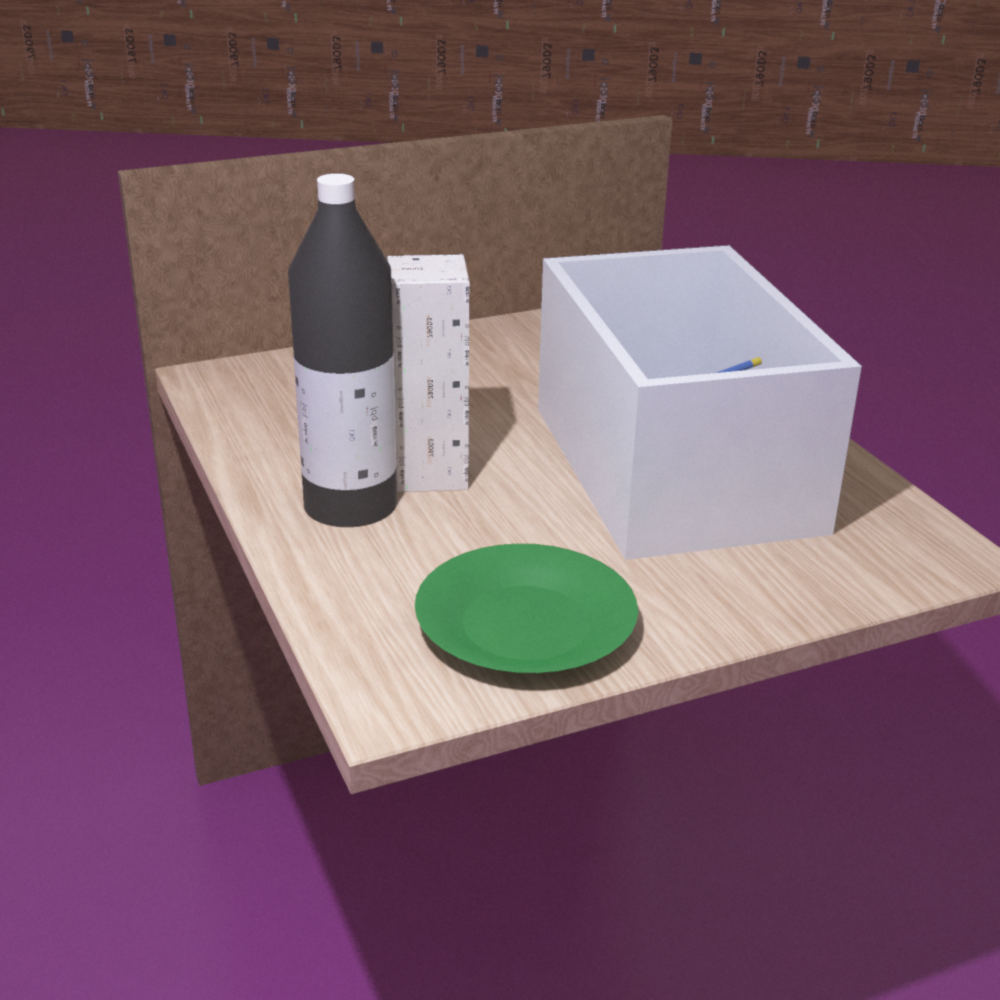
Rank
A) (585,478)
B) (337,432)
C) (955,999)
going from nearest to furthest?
(337,432) < (585,478) < (955,999)

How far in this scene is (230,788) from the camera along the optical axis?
72.03 inches

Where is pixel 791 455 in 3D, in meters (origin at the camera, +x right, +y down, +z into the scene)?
(0.255, -0.039, 1.182)

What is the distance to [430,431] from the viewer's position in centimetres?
126.1

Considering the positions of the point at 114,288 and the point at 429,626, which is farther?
the point at 114,288

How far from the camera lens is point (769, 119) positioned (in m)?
4.348

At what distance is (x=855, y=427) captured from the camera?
277.5cm

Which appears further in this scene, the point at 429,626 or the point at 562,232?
the point at 562,232

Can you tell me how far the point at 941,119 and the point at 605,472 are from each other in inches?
139.79

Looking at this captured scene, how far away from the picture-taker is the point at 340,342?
44.92 inches

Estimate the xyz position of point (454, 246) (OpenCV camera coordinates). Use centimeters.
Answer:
(-5.4, -30.0, 159.5)

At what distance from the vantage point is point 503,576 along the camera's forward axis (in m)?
1.155

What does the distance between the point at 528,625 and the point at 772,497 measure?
0.858 feet

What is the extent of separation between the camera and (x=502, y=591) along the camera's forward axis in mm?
1144

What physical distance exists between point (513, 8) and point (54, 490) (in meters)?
2.467

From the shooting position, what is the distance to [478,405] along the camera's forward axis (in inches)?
57.18

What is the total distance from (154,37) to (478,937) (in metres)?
3.585
